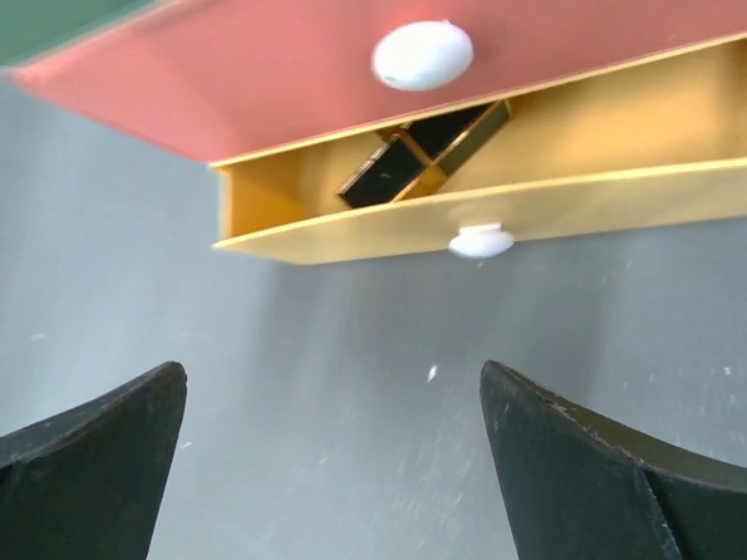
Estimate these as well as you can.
Is the white knob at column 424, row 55 over to the right of my hand?
1: Yes 2: No
Answer: 1
To reach the drawer box at column 637, row 147, which way would the white knob need to slide across the image, right or left?
1: right 2: left
Answer: 1
Pretend the robot grabs the red drawer at column 215, row 80 and brings it to the white knob. Does the gripper carry it left or right in the frame?
1: right 2: left
Answer: 1
Tell me: is the drawer box at column 637, row 147 closer to or farther from the camera than the red drawer at column 215, row 80?
1: closer 2: farther
Answer: 2
Pick farther or closer: relative to the camera, which way must the white knob move to reach the drawer box at column 637, row 147?
1: closer 2: farther
Answer: 2
